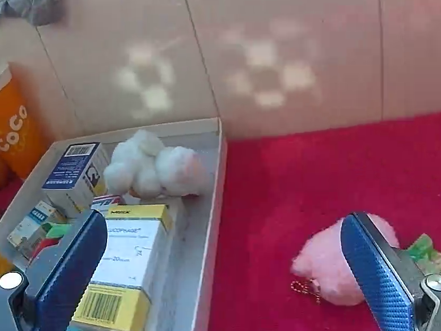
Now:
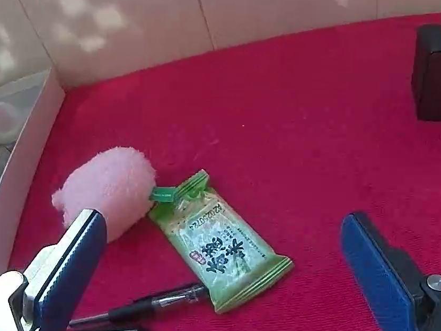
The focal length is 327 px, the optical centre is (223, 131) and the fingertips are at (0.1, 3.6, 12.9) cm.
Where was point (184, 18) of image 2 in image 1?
[364, 87]
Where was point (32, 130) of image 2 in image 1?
[220, 186]
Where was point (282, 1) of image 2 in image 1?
out of view
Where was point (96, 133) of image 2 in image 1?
[279, 193]
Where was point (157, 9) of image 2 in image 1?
[343, 76]
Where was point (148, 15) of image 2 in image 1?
[333, 80]
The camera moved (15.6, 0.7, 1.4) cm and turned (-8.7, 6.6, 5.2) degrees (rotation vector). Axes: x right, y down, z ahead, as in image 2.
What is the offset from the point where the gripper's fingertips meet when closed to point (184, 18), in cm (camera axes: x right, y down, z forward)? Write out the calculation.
Same point in image 1: (364, 87)
Lens distortion: too large to triangulate
Depth by eye ≈ 33.4 cm
Right of the camera ≈ -4.2 cm
Down from the camera ≈ -12.1 cm
From the fingertips = (right, down, depth) - fingertips = (-4.2, -12.1, 33.4) - (0.1, 3.6, 12.9) = (-4.3, -15.7, 20.5) cm
Would the fingertips close on that exact spot? no
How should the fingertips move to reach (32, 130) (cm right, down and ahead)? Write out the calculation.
Same point in image 1: (220, 186)
Lens distortion: too large to triangulate
Depth by eye ≈ 29.0 cm
Right of the camera ≈ -19.3 cm
Down from the camera ≈ 0.0 cm
From the fingertips = (right, down, depth) - fingertips = (-19.3, 0.0, 29.0) - (0.1, 3.6, 12.9) = (-19.4, -3.6, 16.1) cm
Would the fingertips close on that exact spot? no
